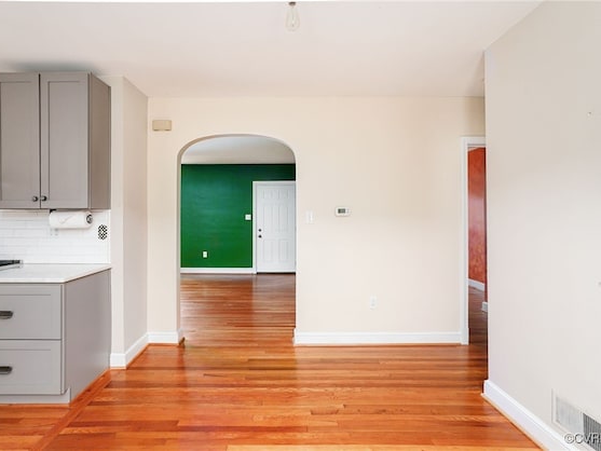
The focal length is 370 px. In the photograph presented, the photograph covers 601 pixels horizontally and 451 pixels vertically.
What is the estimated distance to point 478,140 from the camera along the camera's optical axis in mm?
3587

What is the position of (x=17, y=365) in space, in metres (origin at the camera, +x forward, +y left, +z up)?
(2.26, 1.80, -0.89)

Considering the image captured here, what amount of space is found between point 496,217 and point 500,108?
26.9 inches

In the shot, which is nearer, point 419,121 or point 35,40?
point 35,40

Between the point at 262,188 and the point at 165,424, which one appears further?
the point at 262,188

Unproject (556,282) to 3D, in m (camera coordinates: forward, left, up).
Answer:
(1.91, -1.28, -0.28)

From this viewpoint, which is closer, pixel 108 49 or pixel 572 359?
pixel 572 359

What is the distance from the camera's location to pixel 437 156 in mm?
3568

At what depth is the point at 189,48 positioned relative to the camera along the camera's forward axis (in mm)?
2448

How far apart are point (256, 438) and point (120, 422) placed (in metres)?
0.84

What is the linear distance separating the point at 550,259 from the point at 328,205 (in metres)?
1.93

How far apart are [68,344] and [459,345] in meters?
3.25

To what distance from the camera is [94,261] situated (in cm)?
292

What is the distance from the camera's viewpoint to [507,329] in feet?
7.59

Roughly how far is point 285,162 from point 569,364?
6631 millimetres

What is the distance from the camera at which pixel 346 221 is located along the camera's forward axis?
355 cm

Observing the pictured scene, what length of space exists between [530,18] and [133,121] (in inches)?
115

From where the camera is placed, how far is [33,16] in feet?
6.68

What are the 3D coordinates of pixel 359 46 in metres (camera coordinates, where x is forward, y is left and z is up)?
(2.48, -0.39, 1.19)

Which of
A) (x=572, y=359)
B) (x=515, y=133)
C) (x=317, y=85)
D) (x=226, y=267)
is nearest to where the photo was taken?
(x=572, y=359)

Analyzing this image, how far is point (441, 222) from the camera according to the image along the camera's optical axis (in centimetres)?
358

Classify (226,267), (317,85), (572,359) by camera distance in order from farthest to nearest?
(226,267), (317,85), (572,359)

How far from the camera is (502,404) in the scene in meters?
2.34
